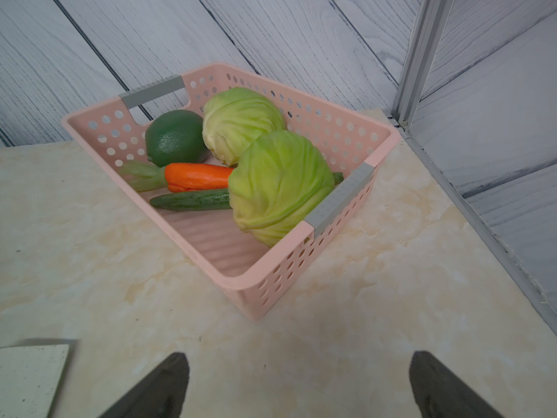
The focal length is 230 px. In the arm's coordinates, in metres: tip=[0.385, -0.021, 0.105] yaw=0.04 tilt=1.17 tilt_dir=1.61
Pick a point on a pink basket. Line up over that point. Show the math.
Pink basket: pixel (254, 272)
Where the gripper would land: (301, 385)
Gap right in the image ≈ -0.025 m
Gap up in the image ≈ 0.039 m
Image right, in the arm's axes = (cos(yaw), sin(yaw)) = (cos(0.04), sin(0.04)) = (0.999, 0.040)
Image up, in the arm's axes = (-sin(yaw), cos(yaw)) = (-0.040, 0.999)
Move = gap right · image right + gap up · image up = -0.025 · (0.999, 0.040) + 0.039 · (-0.040, 0.999) = (-0.027, 0.038) m
Target = tip + move = (0.385, -0.021) + (-0.027, 0.038) = (0.358, 0.017) m
Distance to move = √((-0.027)² + 0.038²) = 0.047 m
Lined up to begin with (within 0.02 m)? 0.047 ≥ 0.02, so no
